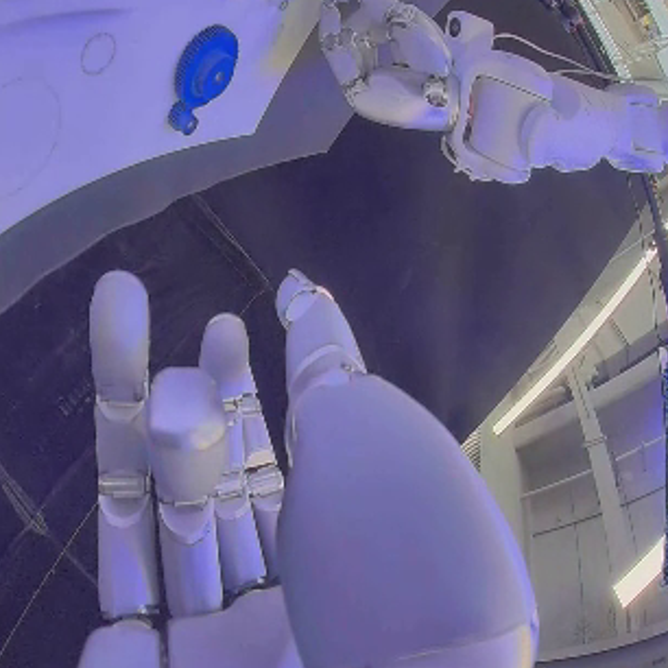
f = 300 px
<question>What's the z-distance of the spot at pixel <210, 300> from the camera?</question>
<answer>It's about 78.8 cm away.</answer>
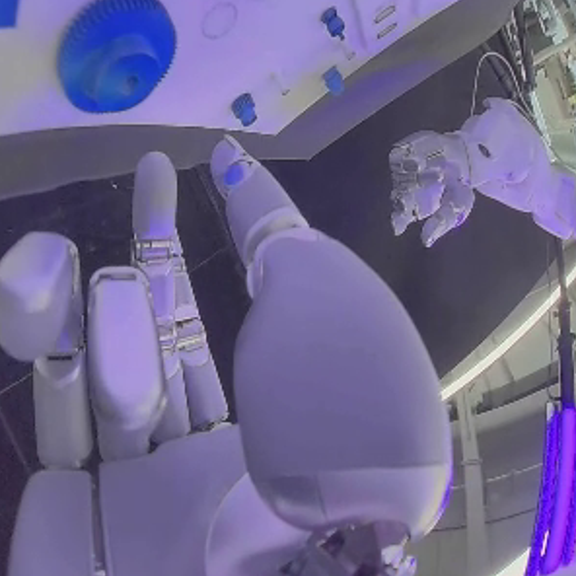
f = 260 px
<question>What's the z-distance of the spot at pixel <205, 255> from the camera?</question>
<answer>It's about 82.9 cm away.</answer>
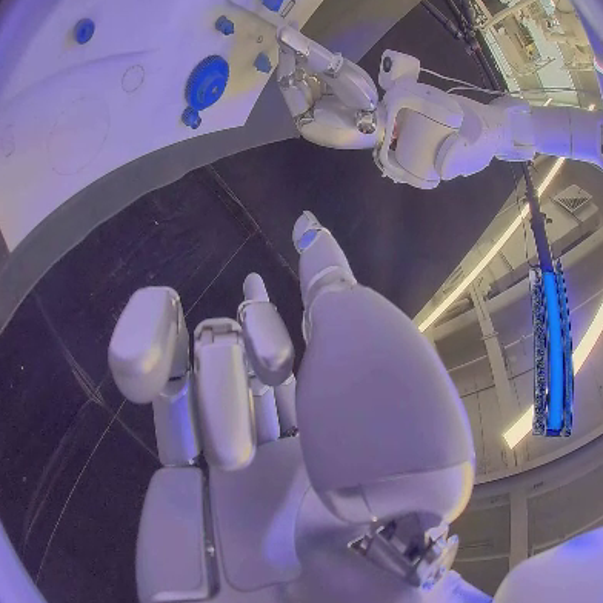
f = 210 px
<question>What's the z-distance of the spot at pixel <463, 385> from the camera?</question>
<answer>It's about 220.0 cm away.</answer>
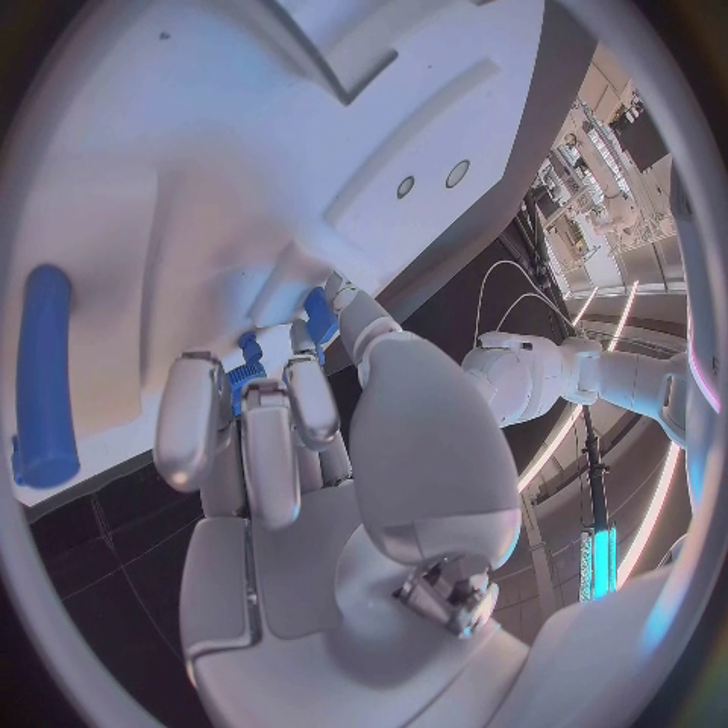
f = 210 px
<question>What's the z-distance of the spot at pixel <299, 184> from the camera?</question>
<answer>It's about 6.7 cm away.</answer>
